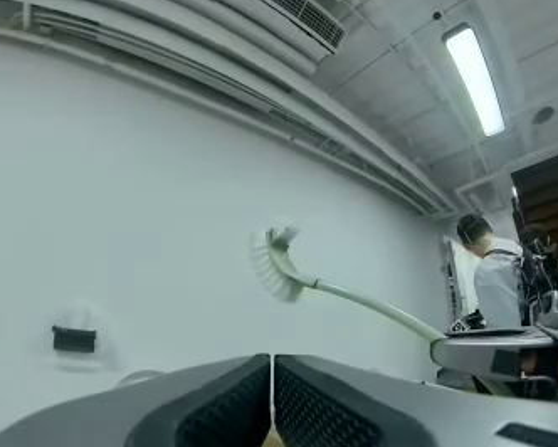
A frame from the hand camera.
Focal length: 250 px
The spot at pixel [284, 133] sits 192.8 centimetres from the camera.
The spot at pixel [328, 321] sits 174.4 centimetres from the camera.
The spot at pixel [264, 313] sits 144.6 centimetres from the camera.
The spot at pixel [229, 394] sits 7.6 centimetres from the camera.
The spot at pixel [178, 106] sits 152.0 centimetres from the camera.
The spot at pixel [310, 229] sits 193.5 centimetres from the camera.
